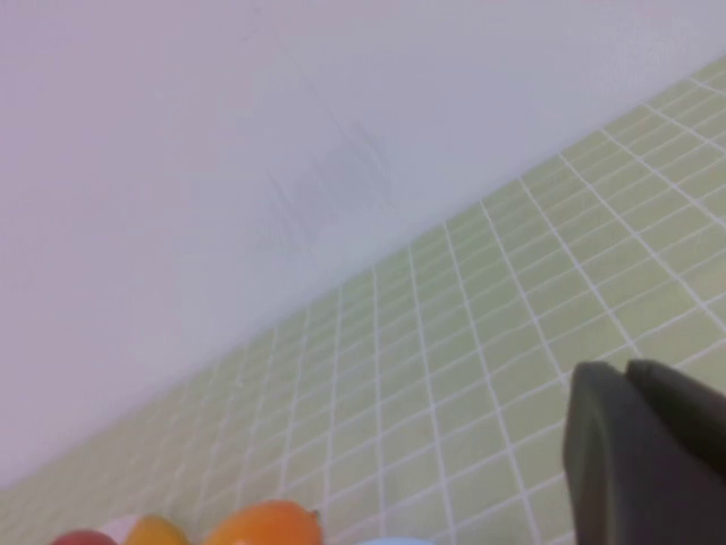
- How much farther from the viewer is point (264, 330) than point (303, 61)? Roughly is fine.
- 14 cm
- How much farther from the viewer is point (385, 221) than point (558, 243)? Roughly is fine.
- 17 cm
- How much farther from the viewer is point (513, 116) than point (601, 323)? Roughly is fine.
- 26 cm
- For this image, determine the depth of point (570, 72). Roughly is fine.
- 74 cm
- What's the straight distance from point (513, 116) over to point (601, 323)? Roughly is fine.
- 34 cm
